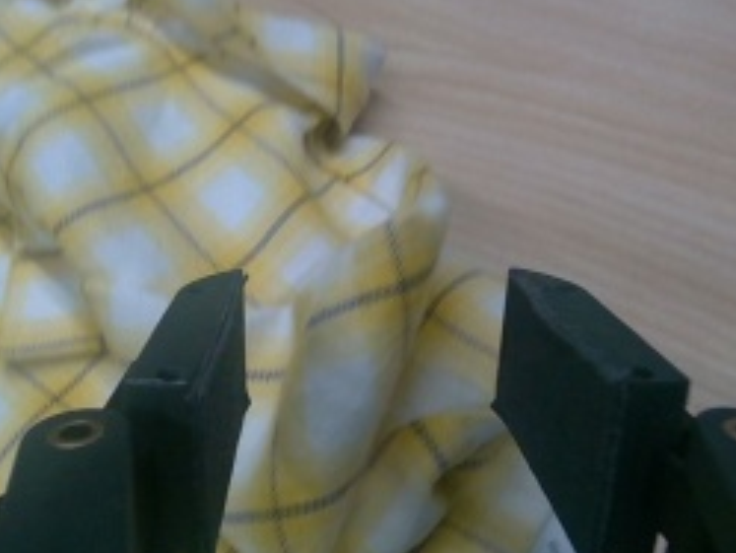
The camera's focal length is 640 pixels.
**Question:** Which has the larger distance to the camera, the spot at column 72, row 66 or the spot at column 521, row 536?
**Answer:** the spot at column 72, row 66

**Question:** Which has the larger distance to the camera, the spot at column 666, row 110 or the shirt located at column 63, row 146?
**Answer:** the spot at column 666, row 110

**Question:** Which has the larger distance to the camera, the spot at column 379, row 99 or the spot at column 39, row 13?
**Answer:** the spot at column 379, row 99

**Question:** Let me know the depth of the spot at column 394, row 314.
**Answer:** approx. 11.5 centimeters

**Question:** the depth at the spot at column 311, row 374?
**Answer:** approx. 11.2 centimeters

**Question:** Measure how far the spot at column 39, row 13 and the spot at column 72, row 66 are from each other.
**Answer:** approx. 2.9 centimeters

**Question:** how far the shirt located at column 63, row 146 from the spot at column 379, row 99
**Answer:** approx. 10.1 centimeters

